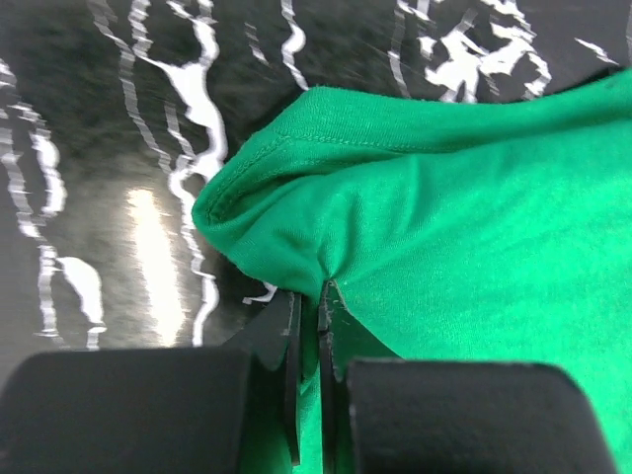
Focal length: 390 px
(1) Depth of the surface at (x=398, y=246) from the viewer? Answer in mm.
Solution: 145 mm from the camera.
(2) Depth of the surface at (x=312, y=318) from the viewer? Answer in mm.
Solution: 120 mm from the camera.
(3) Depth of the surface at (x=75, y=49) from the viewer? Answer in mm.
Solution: 119 mm from the camera.
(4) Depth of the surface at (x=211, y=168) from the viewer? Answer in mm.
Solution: 137 mm from the camera.
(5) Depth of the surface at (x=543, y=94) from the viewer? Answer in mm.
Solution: 155 mm from the camera.
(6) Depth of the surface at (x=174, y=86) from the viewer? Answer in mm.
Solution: 127 mm from the camera.
